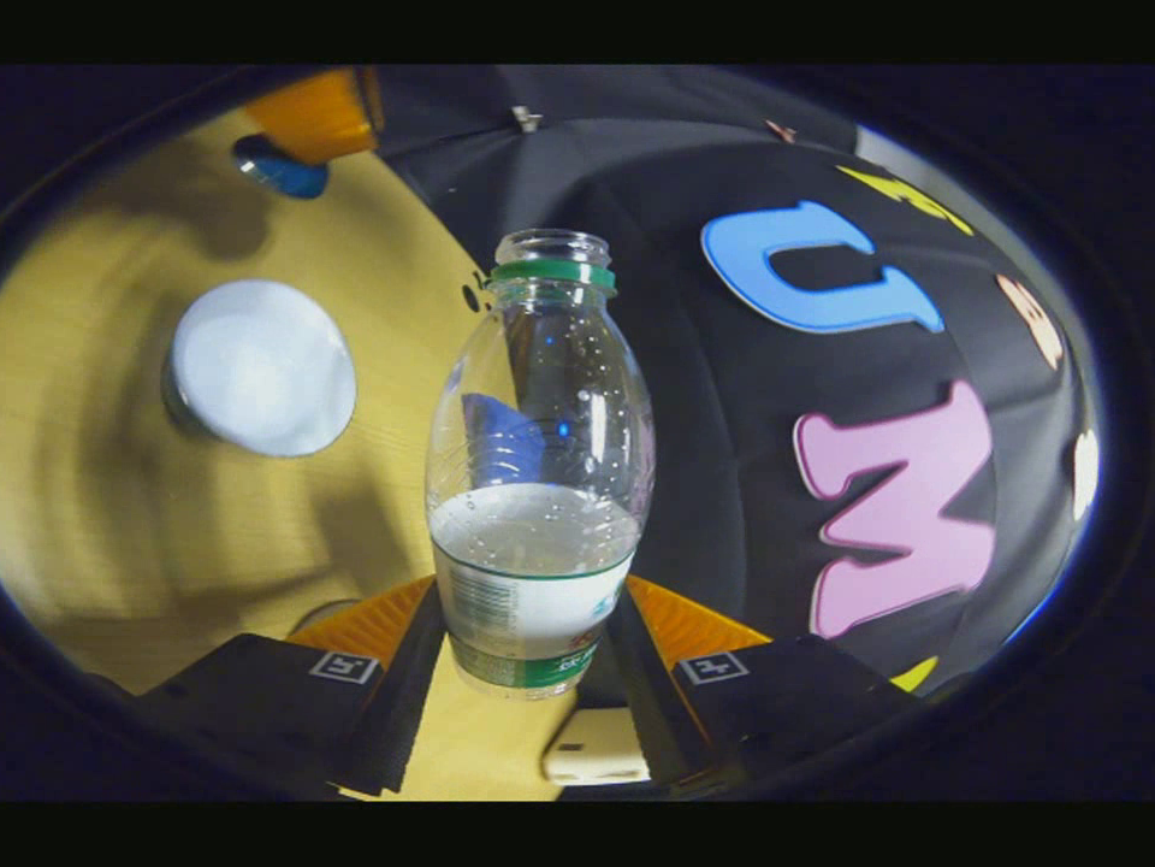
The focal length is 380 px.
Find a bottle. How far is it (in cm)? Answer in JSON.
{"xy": [539, 473], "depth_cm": 9.2}
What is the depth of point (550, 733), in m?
0.348
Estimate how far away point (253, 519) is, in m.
0.139
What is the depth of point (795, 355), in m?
0.402
